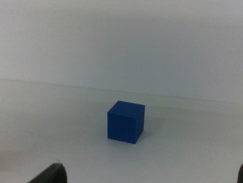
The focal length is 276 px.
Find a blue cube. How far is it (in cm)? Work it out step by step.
Position in the image: (125, 121)
Edges: (122, 141), (128, 102)
Size in the image = √((128 − 122)² + (141 − 102)²) = 39 px
True size ≈ 6.9 cm
Distance from the camera = focal length × true size ÷ size in the image = 276 × 6.9 ÷ 39 = 48.8 cm
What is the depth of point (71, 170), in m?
0.396
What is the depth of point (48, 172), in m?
0.105
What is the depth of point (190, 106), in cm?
60.4
